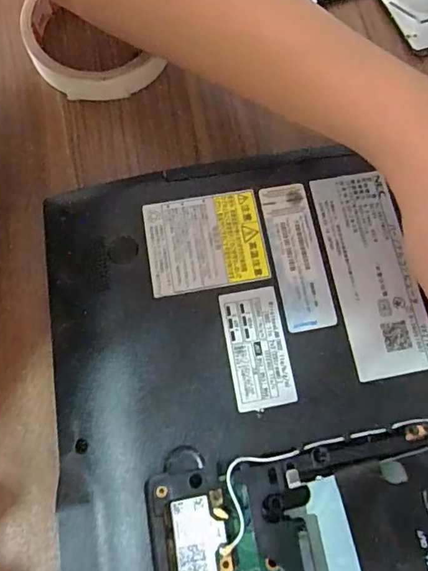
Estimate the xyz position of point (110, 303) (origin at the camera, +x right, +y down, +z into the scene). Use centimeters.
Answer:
(-4.7, 0.7, 22.2)

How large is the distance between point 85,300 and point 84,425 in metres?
0.053

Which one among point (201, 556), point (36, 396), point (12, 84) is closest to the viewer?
point (201, 556)

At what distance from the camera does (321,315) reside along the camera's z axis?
0.730 feet

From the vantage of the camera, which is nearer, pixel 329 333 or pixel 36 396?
pixel 329 333

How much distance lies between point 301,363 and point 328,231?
2.46 inches

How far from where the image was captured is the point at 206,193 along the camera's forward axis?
23.0cm

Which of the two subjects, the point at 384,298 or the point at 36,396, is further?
the point at 36,396

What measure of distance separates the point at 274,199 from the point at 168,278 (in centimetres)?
6.4

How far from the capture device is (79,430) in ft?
0.731

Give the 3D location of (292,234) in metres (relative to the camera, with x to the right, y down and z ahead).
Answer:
(0.038, -0.026, 0.228)

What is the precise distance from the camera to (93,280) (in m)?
0.226

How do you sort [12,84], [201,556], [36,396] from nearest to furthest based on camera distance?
[201,556] < [36,396] < [12,84]

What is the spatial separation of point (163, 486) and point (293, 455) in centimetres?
5.5

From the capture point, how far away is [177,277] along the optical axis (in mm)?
223

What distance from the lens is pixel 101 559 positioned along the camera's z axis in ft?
0.685

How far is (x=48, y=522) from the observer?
0.785 feet

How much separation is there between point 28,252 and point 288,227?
0.451 ft

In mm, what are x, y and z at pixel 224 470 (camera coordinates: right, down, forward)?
(5, 74, 214)

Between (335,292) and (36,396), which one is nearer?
(335,292)

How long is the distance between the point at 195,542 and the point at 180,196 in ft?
0.480

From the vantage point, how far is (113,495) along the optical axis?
213 millimetres

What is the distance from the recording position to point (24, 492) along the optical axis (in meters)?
0.240
